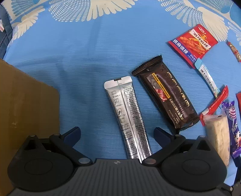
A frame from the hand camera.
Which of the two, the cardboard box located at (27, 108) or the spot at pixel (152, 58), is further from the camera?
The spot at pixel (152, 58).
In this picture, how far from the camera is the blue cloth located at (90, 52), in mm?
168 millimetres.
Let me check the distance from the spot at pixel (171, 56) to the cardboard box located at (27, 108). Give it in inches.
8.3 inches.
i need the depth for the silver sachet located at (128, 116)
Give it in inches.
5.8 inches.
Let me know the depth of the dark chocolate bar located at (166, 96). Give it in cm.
14.1 centimetres.
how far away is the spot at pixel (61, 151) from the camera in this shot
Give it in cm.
6.6 centimetres.
